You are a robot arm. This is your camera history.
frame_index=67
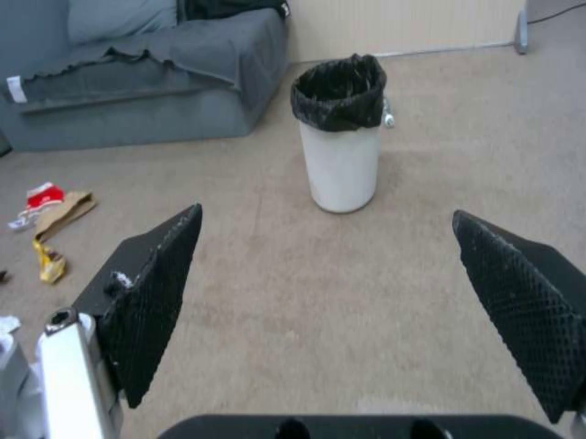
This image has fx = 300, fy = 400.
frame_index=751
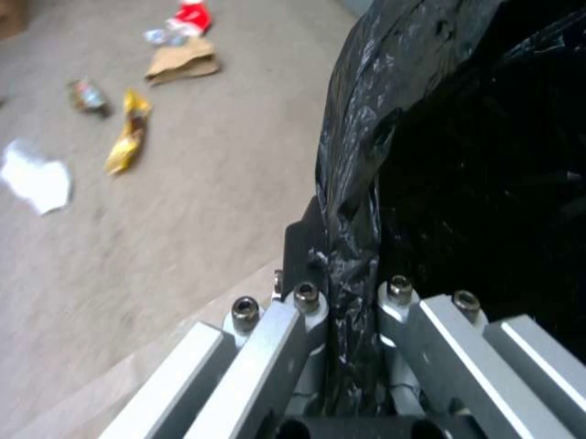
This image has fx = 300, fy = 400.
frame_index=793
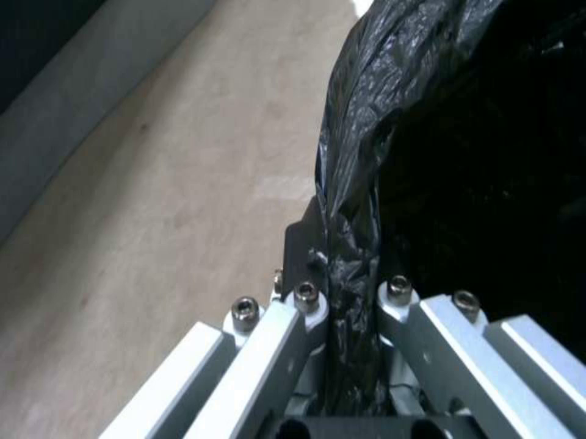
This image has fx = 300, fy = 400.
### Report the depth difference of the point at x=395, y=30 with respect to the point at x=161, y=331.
Estimated -1.2 ft.

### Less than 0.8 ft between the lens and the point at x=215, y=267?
no

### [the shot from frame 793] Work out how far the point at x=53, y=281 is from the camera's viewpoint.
Around 1.8 ft.

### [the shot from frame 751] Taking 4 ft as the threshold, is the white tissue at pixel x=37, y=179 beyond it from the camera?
no

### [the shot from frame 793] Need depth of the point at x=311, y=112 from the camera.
Somewhere near 2.1 ft.

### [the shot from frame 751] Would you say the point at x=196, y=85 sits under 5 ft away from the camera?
yes

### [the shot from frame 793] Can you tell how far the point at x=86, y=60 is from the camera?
Its depth is about 2.2 ft.

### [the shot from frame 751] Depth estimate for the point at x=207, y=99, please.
It's about 2.4 ft away.

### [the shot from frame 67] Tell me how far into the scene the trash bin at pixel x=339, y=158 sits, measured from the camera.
2.5 ft, roughly.

